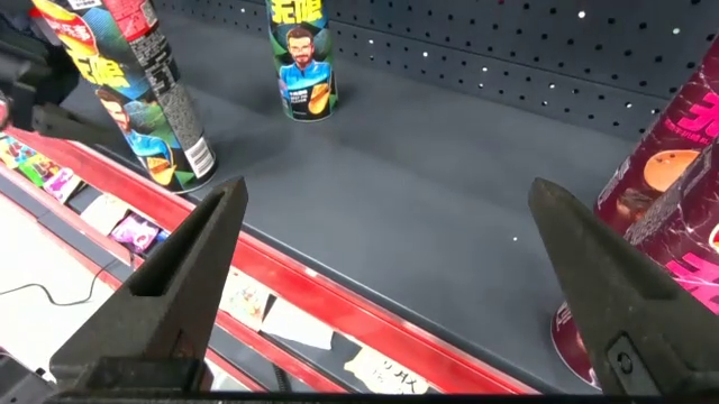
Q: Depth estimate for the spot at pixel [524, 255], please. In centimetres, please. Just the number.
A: 30.0
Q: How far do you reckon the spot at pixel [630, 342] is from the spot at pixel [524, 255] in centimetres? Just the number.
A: 23.3
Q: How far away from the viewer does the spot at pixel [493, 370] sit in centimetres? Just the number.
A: 24.9
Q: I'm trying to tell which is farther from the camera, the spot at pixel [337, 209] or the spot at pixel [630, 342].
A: spot at pixel [337, 209]
